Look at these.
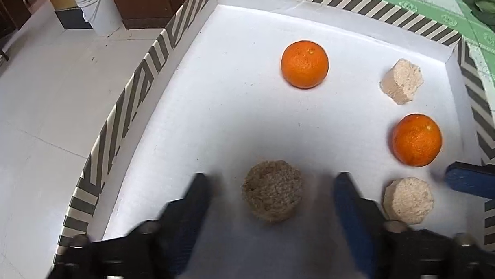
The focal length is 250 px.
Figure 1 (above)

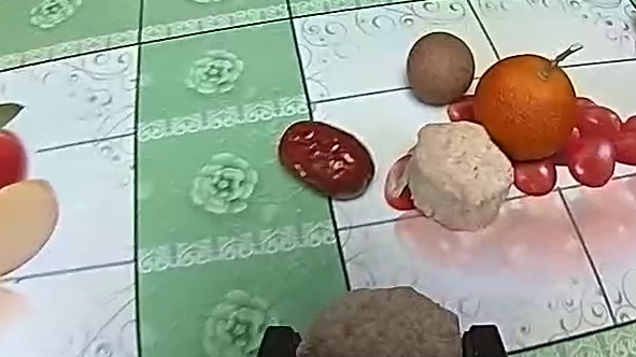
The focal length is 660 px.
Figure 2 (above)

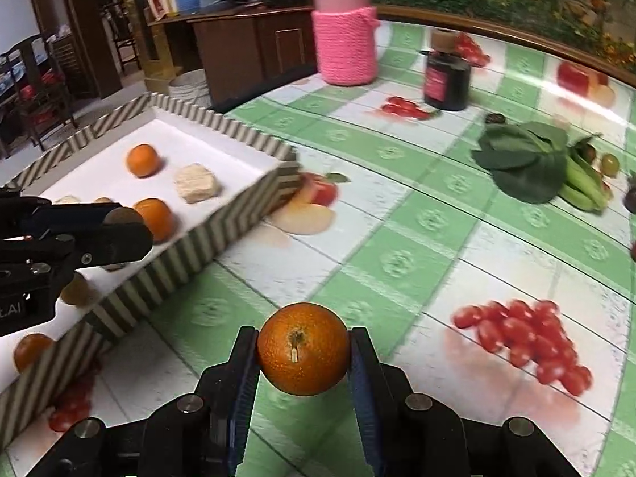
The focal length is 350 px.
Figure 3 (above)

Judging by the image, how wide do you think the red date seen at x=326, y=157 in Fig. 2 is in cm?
1.9
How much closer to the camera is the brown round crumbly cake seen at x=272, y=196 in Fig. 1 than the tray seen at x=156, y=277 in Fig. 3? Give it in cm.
8.1
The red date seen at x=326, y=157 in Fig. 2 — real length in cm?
2.9
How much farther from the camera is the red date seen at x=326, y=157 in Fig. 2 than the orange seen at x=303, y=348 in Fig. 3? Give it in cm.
8.6
